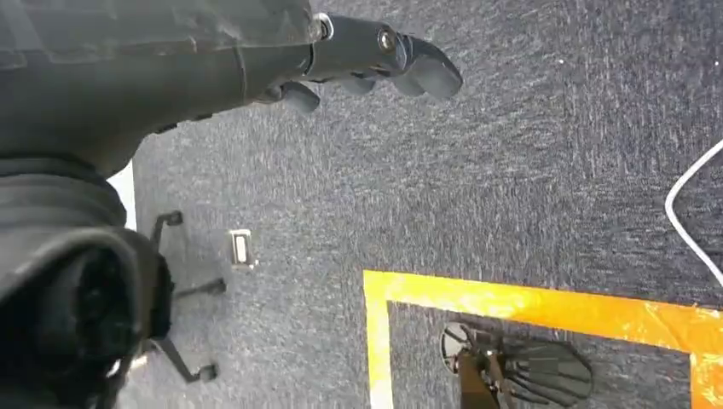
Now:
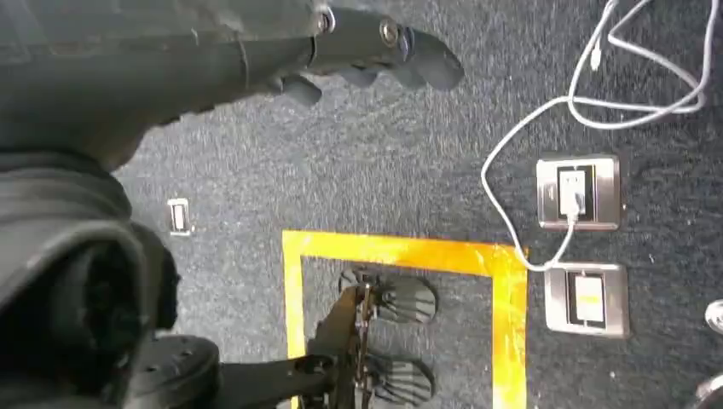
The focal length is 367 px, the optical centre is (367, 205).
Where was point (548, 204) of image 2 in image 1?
out of view
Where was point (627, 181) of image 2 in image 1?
out of view
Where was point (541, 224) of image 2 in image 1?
out of view
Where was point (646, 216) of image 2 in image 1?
out of view
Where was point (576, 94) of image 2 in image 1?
out of view
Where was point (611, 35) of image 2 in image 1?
out of view
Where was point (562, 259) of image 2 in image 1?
out of view
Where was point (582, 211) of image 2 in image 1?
out of view
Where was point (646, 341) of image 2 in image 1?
out of view
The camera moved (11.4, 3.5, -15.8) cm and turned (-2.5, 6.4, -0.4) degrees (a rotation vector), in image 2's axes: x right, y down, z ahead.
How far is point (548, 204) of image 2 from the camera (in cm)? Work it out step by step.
In image 1: out of view, so can't triangulate
Depth by eye: about 59.0 cm
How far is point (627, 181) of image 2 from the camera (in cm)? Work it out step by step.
In image 1: out of view, so can't triangulate
Depth by eye: about 53.2 cm
